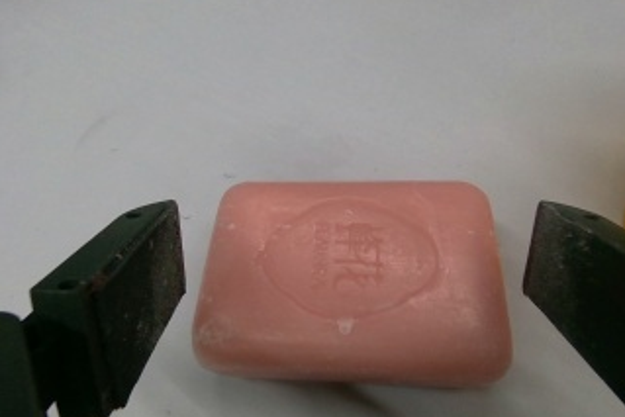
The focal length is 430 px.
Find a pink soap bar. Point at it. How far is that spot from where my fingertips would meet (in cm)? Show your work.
Where the fingertips would meet: pixel (352, 232), depth ≈ 11.2 cm
Pink soap bar: pixel (351, 292), depth ≈ 10.4 cm
Forward = object depth − fingertip depth = 10.4 − 11.2 = -0.8 cm
Right of the fingertips ≈ -0.1 cm
Down from the fingertips ≈ 1.4 cm
Straight-line distance = √(forward² + right² + down²) = √((-0.8)² + (-0.1)² + 1.4²) = 1.6 cm
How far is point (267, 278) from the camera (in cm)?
10.8
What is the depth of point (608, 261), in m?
0.074
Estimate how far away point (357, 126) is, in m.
0.170
